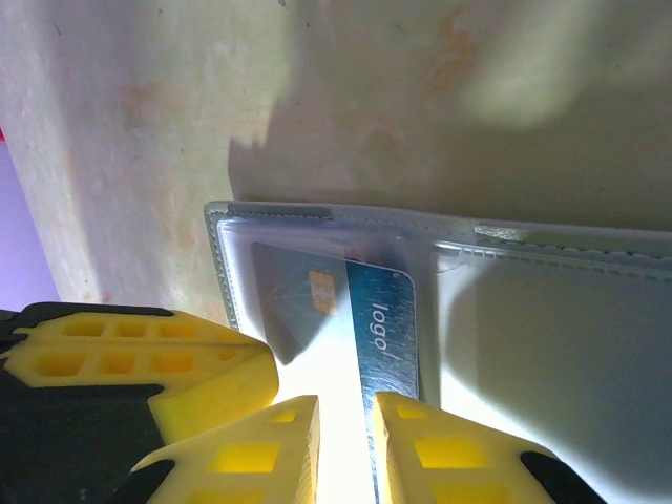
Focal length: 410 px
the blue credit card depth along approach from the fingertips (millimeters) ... 30
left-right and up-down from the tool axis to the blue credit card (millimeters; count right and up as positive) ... -11, 15
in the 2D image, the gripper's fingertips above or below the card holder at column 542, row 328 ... below
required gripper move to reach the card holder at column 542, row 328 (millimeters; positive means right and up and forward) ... 36, 28, -7
